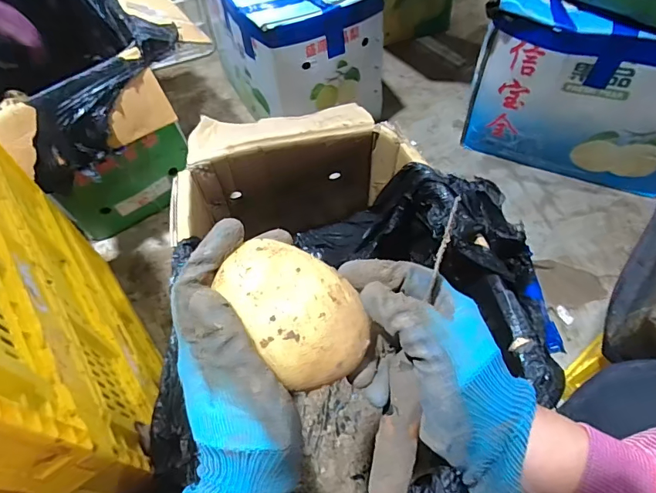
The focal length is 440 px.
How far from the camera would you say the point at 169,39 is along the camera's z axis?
2.628 feet

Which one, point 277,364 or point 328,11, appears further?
point 328,11

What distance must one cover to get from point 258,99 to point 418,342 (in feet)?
3.017

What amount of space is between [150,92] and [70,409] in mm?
630

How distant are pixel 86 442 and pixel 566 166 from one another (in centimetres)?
107.0

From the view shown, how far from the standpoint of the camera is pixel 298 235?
819mm

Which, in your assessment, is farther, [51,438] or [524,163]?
[524,163]

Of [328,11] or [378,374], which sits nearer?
[378,374]

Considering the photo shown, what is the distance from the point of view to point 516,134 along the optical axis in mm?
1013

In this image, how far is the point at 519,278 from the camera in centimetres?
55.5

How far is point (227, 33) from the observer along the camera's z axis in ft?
3.398

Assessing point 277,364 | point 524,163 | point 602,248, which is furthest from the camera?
point 524,163

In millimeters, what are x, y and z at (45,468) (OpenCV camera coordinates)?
(-186, 146, 286)

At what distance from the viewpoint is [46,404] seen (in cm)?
31.2

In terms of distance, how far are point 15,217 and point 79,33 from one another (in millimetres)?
838

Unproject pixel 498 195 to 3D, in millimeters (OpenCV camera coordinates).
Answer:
(227, -67, 579)

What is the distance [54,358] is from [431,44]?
141.2 cm

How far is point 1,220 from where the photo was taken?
0.452m

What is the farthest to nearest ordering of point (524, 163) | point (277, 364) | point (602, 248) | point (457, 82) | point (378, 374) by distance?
1. point (457, 82)
2. point (524, 163)
3. point (602, 248)
4. point (378, 374)
5. point (277, 364)

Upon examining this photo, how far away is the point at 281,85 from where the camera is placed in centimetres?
94.6

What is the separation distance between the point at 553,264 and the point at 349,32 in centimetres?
65.3

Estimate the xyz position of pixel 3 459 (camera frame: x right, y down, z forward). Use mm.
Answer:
(-188, 123, 253)

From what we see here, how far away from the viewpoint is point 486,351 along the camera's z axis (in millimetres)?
260
